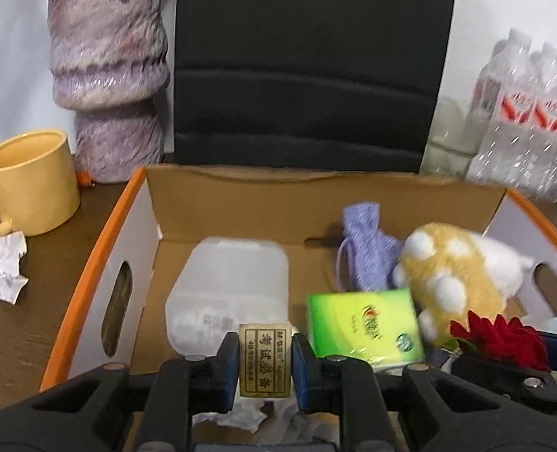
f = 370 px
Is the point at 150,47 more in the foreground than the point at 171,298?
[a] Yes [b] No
[b]
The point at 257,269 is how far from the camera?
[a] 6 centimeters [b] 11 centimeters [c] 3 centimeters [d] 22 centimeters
[d]
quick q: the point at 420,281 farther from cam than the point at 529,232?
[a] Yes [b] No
[b]
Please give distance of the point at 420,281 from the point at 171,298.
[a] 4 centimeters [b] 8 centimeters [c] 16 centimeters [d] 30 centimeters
[c]
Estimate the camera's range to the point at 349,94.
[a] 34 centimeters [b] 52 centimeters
[a]
